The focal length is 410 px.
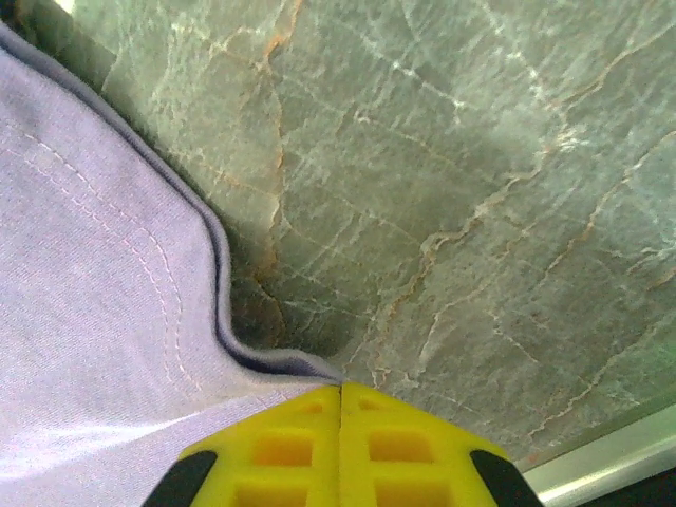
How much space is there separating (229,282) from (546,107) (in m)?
0.078

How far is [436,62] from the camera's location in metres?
0.077

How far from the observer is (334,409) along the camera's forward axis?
0.078 m

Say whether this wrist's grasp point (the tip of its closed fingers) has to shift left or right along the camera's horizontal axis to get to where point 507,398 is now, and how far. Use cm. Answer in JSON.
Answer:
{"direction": "right", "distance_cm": 4.5}

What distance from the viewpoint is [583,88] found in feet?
0.251

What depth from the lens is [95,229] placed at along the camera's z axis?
97 millimetres

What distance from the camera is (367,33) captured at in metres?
0.076

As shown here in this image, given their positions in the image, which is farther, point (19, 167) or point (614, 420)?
point (614, 420)

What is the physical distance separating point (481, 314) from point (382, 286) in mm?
25

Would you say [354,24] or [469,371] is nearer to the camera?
[354,24]

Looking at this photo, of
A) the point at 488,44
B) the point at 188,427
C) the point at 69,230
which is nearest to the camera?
the point at 488,44

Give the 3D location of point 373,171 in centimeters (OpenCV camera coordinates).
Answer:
(0.7, -1.7, 8.7)

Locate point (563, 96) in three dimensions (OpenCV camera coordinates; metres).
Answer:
(0.042, -0.029, 0.077)

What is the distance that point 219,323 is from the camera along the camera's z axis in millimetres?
104

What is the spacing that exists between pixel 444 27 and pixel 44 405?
0.151 m

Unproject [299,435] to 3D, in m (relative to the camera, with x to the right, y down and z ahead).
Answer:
(-0.007, 0.032, 0.070)

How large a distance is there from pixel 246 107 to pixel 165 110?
0.018 meters

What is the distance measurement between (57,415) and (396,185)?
12.6 cm

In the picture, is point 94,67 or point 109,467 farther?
point 109,467

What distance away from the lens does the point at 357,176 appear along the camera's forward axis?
3.47 inches

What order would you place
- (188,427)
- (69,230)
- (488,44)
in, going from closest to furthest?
(488,44) < (69,230) < (188,427)

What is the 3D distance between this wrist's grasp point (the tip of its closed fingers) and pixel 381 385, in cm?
2.3

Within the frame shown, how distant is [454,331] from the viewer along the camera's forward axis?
103 millimetres

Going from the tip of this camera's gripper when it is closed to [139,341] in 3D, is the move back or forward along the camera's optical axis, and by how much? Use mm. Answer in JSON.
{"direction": "forward", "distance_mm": 19}

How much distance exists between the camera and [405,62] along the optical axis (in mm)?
77

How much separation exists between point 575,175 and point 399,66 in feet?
0.138

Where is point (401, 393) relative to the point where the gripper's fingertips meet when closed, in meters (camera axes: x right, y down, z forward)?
(0.016, 0.005, 0.021)
